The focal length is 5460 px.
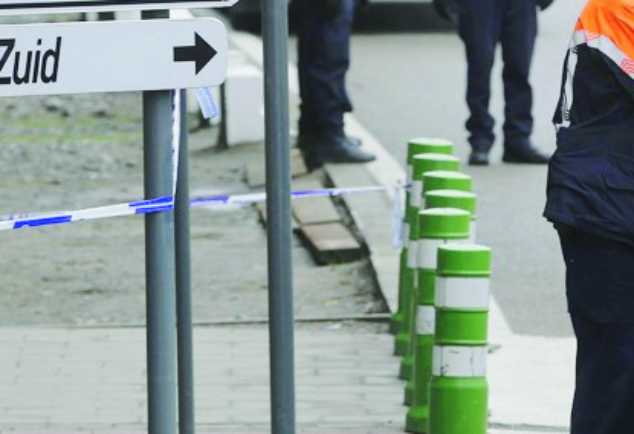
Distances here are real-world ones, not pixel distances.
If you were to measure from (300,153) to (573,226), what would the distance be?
16.7 m

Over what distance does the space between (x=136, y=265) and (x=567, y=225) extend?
41.3 feet

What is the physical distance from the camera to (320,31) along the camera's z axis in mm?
30772

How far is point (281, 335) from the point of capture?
1710 cm

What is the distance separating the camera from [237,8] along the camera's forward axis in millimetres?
44301

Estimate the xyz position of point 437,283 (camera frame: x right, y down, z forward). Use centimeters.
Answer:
(40, 22, 1796)

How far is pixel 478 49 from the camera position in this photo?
31039 millimetres

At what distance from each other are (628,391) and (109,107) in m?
25.1

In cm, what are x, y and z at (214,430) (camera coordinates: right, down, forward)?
(-38, 78, 2013)

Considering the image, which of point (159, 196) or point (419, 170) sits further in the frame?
point (419, 170)

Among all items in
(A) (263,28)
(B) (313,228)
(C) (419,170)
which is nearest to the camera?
(A) (263,28)

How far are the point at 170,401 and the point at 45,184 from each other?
63.9 ft

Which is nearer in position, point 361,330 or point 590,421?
point 590,421

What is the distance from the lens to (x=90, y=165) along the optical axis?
3472 cm

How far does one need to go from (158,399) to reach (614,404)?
2227 millimetres

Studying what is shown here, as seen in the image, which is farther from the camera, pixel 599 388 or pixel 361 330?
pixel 361 330

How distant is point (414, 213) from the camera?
22.1m

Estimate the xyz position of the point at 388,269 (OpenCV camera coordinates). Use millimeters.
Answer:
(340, 250, 25888)

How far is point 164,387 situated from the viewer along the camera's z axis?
1411 cm

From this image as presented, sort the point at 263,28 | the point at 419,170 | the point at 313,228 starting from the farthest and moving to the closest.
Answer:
1. the point at 313,228
2. the point at 419,170
3. the point at 263,28

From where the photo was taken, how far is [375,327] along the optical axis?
2419 cm

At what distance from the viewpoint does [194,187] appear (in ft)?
106

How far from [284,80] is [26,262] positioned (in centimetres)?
1164
